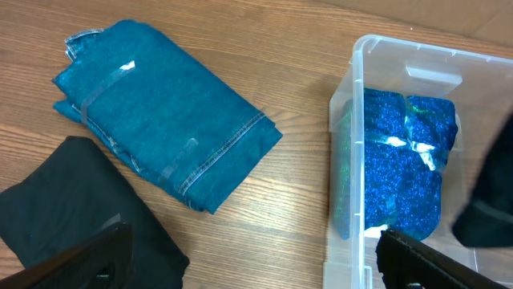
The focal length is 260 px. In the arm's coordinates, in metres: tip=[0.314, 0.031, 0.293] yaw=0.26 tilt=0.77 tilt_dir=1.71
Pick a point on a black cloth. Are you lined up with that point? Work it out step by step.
Black cloth: at (75, 196)
Spot straight below the gripper: (231, 230)
Error right in the picture: about -0.200 m
Error up in the picture: about 0.039 m
Picture right, in the arm's axes = (cos(yaw), sin(yaw)) = (cos(0.26), sin(0.26)) = (0.966, 0.257)
Picture up, in the arm's axes = (-sin(yaw), cos(yaw)) = (-0.257, 0.966)
Move = error right * picture right + error up * picture up = -0.200 * (0.966, 0.257) + 0.039 * (-0.257, 0.966) = (-0.203, -0.014) m
Goal = tip + move = (0.314, 0.031) + (-0.203, -0.014) = (0.111, 0.017) m
Length of the move = sqrt((-0.203)^2 + (-0.014)^2) = 0.203 m
Lined up (within 0.02 m)? 0.203 >= 0.02, so no
